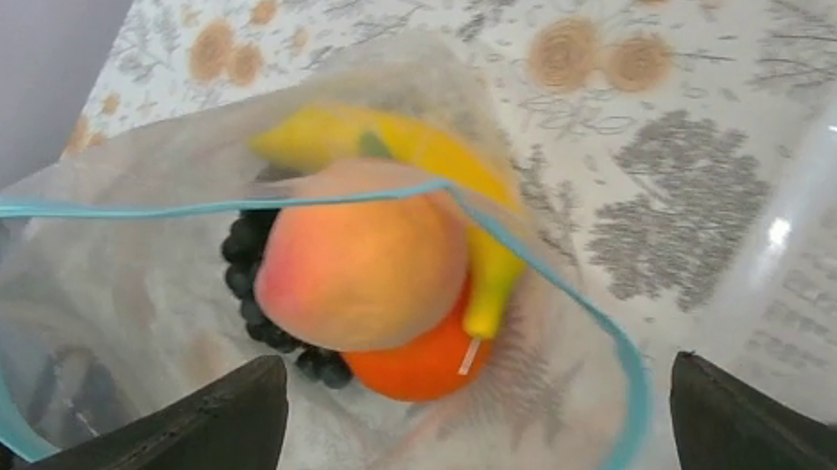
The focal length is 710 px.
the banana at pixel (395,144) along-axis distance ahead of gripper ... 174 millimetres
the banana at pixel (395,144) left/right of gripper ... left
